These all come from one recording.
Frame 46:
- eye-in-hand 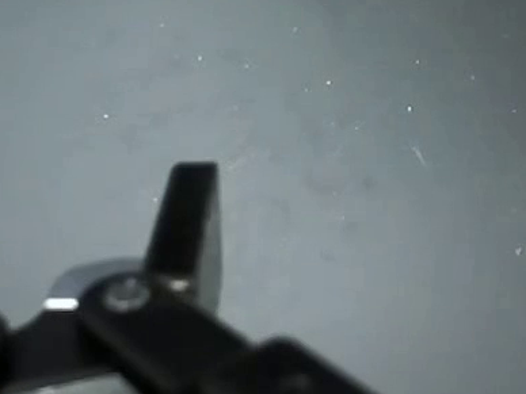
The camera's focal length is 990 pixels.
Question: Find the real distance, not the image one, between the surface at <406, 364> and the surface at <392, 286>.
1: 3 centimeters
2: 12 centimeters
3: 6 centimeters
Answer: 3: 6 centimeters

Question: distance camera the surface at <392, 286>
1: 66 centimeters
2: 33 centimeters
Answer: 1: 66 centimeters

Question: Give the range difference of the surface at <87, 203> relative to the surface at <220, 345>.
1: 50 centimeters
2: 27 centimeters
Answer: 1: 50 centimeters

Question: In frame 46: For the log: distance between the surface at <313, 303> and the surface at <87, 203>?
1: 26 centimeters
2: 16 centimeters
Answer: 2: 16 centimeters

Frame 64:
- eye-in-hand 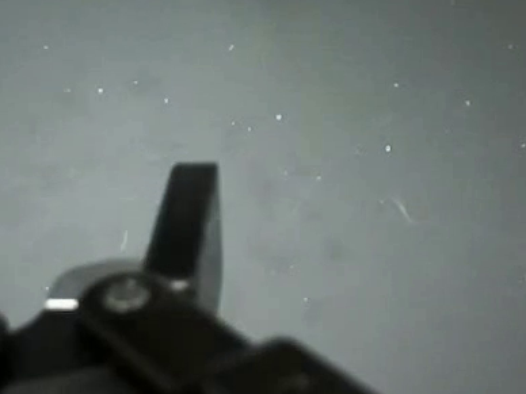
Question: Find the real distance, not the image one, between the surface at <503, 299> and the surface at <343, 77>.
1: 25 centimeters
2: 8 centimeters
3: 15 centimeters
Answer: 3: 15 centimeters

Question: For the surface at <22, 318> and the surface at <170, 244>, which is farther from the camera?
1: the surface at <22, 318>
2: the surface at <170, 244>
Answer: 1: the surface at <22, 318>

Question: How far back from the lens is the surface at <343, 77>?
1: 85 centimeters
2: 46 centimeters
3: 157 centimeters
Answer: 2: 46 centimeters

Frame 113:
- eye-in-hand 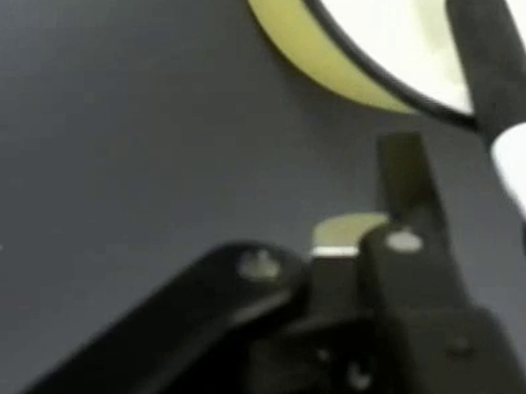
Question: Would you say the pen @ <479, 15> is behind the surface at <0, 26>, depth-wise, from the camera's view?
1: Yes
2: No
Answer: 2: No

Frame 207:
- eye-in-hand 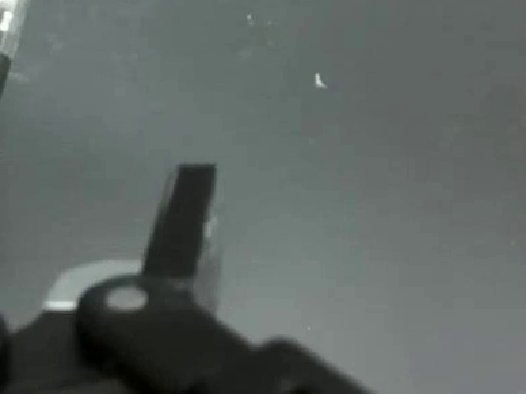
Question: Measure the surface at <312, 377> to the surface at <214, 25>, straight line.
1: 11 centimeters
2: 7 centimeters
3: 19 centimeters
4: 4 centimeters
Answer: 3: 19 centimeters

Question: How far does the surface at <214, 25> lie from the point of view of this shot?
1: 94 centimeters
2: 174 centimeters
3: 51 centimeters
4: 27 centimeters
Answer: 4: 27 centimeters

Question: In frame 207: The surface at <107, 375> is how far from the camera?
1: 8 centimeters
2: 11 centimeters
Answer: 2: 11 centimeters

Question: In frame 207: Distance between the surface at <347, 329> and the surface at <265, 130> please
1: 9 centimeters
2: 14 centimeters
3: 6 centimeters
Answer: 3: 6 centimeters

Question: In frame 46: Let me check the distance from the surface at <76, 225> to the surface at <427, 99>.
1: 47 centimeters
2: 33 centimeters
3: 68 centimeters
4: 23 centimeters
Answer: 4: 23 centimeters

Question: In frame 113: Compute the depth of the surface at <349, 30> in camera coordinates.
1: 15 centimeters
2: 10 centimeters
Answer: 1: 15 centimeters

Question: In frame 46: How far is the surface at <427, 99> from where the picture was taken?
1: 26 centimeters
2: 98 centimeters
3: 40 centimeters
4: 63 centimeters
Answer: 4: 63 centimeters

